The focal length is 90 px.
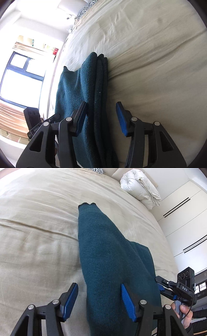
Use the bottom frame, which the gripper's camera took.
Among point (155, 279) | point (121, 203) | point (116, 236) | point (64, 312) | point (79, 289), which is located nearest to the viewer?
point (64, 312)

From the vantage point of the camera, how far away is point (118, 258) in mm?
134

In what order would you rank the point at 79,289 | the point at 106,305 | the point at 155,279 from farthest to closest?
the point at 155,279 → the point at 79,289 → the point at 106,305

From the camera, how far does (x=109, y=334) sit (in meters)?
0.071

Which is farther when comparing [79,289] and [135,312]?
[79,289]

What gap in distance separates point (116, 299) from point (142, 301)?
0.036 metres

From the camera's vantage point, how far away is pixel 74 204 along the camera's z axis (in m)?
0.217

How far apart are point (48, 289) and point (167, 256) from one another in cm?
77.9

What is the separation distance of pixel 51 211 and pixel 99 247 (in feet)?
0.453

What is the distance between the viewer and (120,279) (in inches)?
4.61

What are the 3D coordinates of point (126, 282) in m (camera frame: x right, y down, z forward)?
(0.033, 0.044, 0.124)

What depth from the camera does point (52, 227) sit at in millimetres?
144

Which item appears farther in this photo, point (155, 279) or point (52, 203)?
point (155, 279)

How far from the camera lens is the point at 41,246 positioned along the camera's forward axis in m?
0.116

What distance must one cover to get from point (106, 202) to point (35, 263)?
1.170 feet

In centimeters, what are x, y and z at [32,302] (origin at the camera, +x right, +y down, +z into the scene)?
(-8.9, 6.0, 7.4)

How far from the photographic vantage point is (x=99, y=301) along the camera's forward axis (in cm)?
9.2

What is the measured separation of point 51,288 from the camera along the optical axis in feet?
0.327

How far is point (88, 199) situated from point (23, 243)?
259mm

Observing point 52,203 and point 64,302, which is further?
point 52,203

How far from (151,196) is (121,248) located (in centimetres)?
143.3

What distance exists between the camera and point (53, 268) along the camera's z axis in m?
0.114

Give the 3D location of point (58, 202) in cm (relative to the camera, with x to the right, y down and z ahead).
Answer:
(-11.2, -13.2, 18.5)
